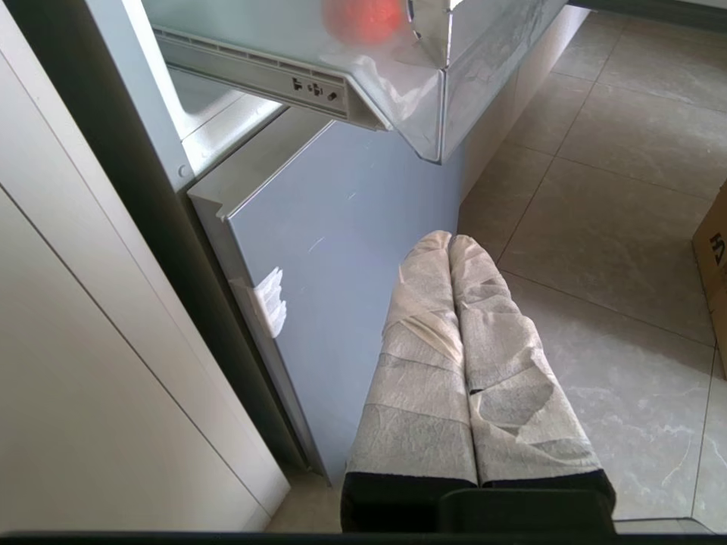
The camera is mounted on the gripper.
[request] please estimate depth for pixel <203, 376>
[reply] 25.3 inches
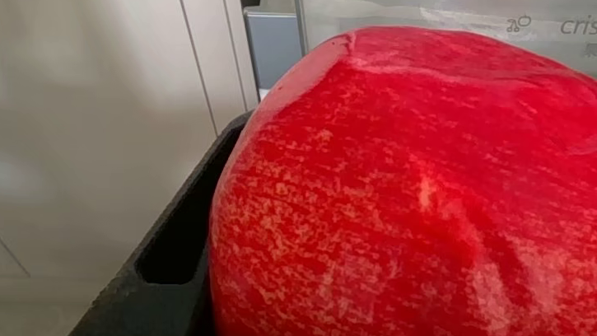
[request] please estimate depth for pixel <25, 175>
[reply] 37.0 inches
